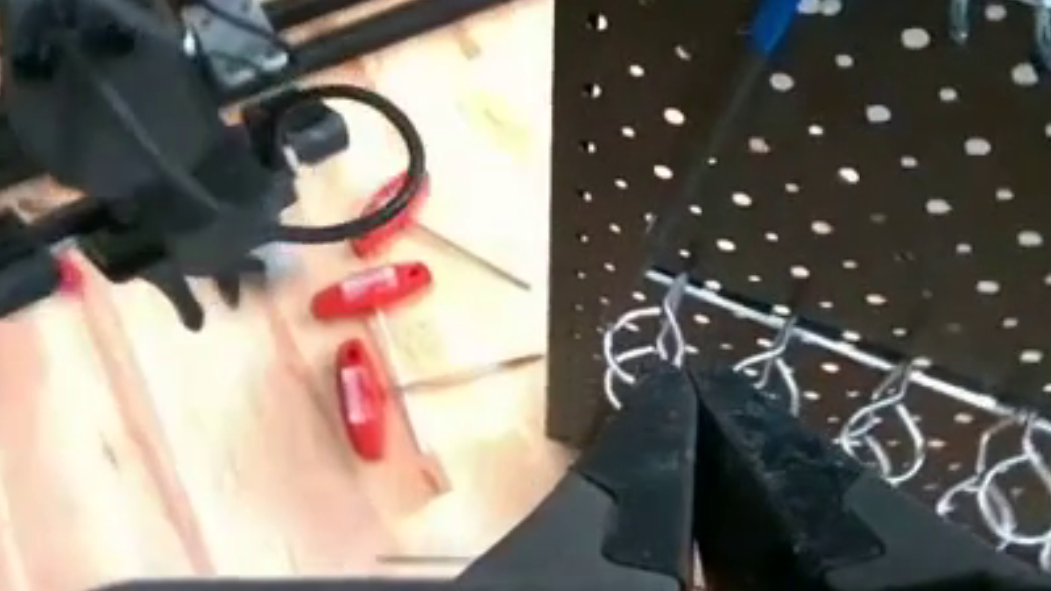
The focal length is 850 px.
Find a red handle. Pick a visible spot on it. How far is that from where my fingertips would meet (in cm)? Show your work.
Where the fingertips would meet: at (695, 396), depth: about 10.9 cm
Red handle: at (382, 287), depth: about 54.7 cm
Forward = object depth - fingertip depth = 54.7 - 10.9 = 43.8 cm
Right of the fingertips: about -15.9 cm
Down from the fingertips: about 0.4 cm
Distance = sqrt(forward^2 + right^2 + down^2) = sqrt(43.8^2 + (-15.9)^2 + 0.4^2) = 46.6 cm
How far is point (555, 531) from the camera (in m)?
0.06
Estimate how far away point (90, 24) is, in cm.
27.6
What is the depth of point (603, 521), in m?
0.06
